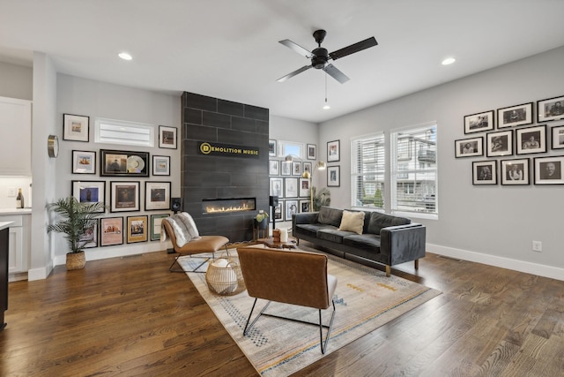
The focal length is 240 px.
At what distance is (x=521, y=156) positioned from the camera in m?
3.57

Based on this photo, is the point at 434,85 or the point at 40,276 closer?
the point at 40,276

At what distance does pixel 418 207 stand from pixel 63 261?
21.1ft

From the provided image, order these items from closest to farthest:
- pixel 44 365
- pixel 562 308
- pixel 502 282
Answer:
pixel 44 365, pixel 562 308, pixel 502 282

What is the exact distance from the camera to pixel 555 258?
129 inches

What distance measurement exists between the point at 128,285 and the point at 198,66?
3262mm

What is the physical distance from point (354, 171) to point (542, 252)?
3.56 meters

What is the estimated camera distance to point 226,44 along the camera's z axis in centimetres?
318

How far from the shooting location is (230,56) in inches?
137

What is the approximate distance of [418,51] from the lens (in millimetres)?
3332

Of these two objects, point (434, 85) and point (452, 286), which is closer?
point (452, 286)

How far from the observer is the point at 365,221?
4.40 metres

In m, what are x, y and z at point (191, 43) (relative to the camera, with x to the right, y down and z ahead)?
(-1.17, -1.88, 3.16)

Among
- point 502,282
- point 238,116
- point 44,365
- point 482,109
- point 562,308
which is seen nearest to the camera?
point 44,365

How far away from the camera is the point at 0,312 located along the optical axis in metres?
2.11

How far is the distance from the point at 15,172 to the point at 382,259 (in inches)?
207

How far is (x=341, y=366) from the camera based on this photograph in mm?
1707

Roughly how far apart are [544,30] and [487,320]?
133 inches

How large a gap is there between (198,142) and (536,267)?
582cm

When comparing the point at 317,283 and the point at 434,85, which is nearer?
the point at 317,283

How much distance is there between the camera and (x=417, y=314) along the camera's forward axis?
7.84 ft

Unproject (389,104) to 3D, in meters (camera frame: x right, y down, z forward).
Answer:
(2.35, -1.82, 5.29)

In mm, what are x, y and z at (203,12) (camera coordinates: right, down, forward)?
(-841, -1871, 2596)
